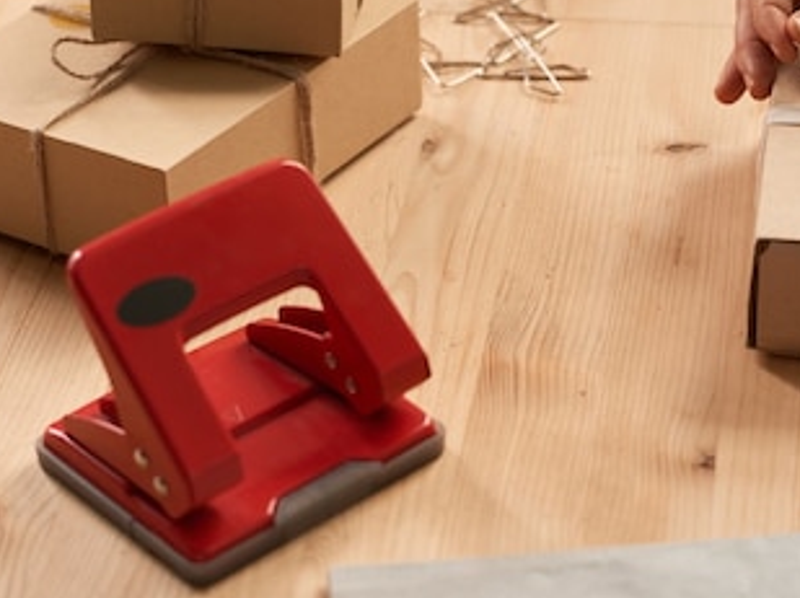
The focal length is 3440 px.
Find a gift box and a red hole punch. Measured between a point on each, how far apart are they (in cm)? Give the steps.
Gift box: pixel (135, 120), depth ~ 137.9 cm
Red hole punch: pixel (244, 384), depth ~ 130.9 cm
Gap across the image ~ 11.4 cm
Depth gap = 137.9 - 130.9 = 7.0 cm
Straight-line distance = sqrt(gap across the image**2 + depth gap**2) = sqrt(11.4**2 + 7.0**2) = 13.4 cm
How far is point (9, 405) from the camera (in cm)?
132.0
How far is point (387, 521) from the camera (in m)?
1.27
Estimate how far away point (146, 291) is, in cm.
123.2
